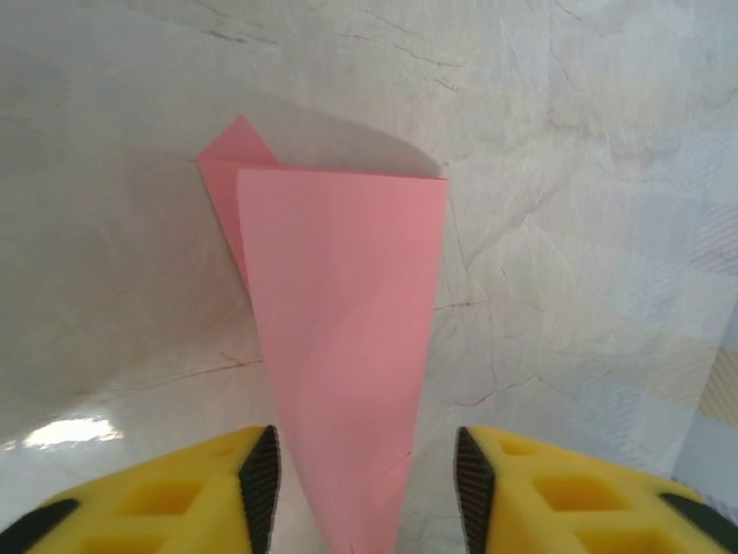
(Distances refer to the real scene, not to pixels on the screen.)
| spatial distance point x=134, y=209 to point x=446, y=249 | 105 millimetres. |
| spatial distance point x=129, y=118 to point x=477, y=254 | 128 millimetres. |
| spatial distance point x=219, y=466 to point x=36, y=229 | 58 millimetres. |
